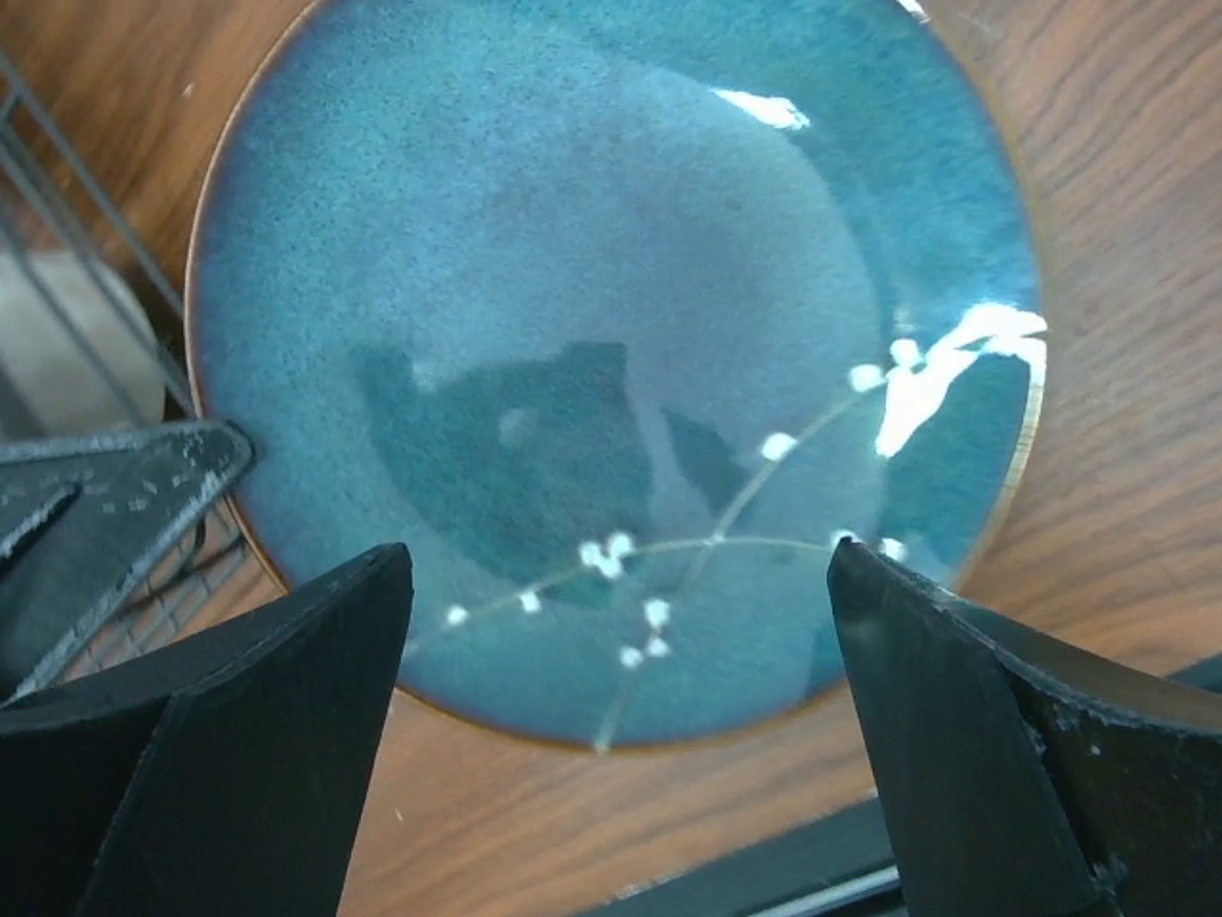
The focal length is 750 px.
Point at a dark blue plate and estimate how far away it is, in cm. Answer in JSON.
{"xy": [608, 304], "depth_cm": 21.3}
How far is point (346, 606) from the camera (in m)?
0.12
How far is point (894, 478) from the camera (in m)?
0.21
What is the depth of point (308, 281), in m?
0.19
